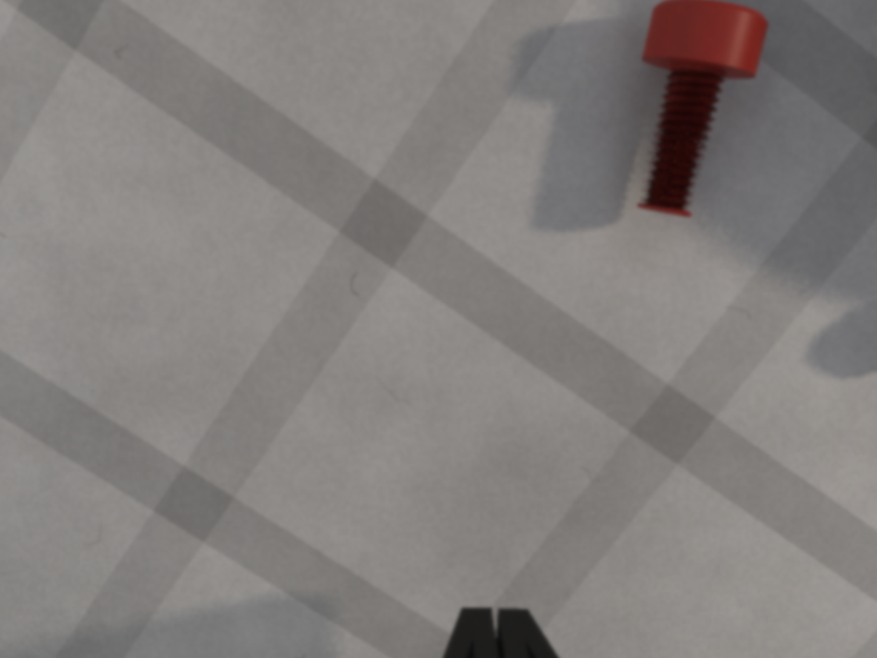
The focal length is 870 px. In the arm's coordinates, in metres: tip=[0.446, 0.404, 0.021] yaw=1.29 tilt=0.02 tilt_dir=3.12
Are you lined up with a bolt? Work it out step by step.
Bolt: pixel (697, 68)
Spot straight below the gripper: (486, 585)
Offset right in the image ≈ 0.023 m
Offset up in the image ≈ 0.082 m
Image right, in the arm's axes = (cos(yaw), sin(yaw)) = (cos(1.29), sin(1.29)) = (0.277, 0.961)
Image up, in the arm's axes = (-sin(yaw), cos(yaw)) = (-0.961, 0.277)
Move = offset right · image right + offset up · image up = 0.023 · (0.277, 0.961) + 0.082 · (-0.961, 0.277) = (-0.072, 0.045) m
New position = tip + move = (0.446, 0.404) + (-0.072, 0.045) = (0.374, 0.449) m
Length of the move = √((-0.072)² + 0.045²) = 0.085 m
Lined up (within 0.02 m)? 0.085 ≥ 0.02, so no
